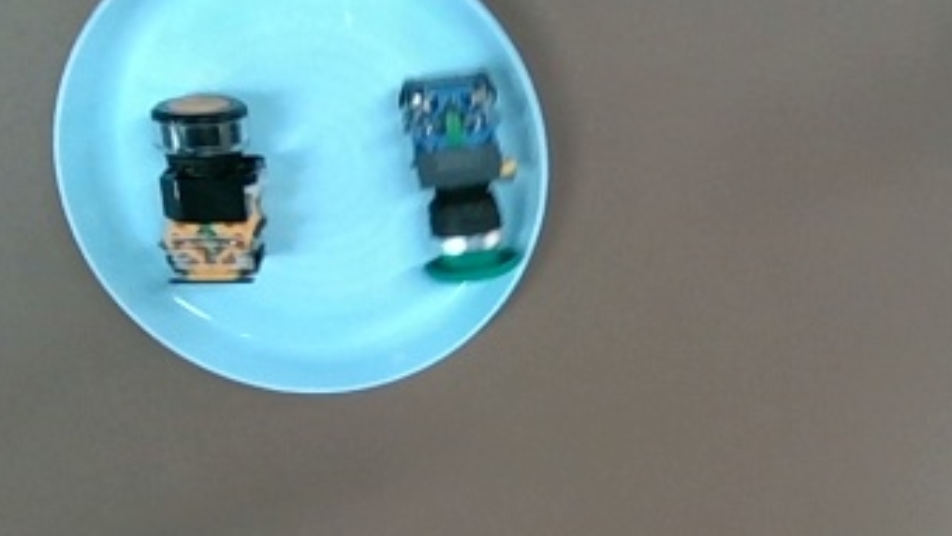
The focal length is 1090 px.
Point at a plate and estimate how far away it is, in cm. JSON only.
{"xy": [301, 12], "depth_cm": 40.9}
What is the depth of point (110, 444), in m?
0.470
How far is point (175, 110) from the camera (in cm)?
39.1
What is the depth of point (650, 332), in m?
0.480
